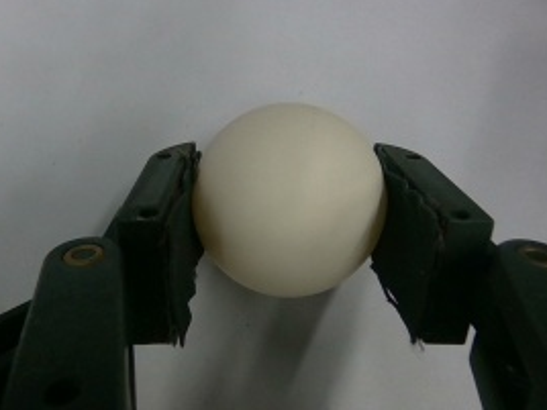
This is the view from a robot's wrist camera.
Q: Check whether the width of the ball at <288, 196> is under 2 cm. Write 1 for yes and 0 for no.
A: 0
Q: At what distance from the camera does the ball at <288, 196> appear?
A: 6.9 cm
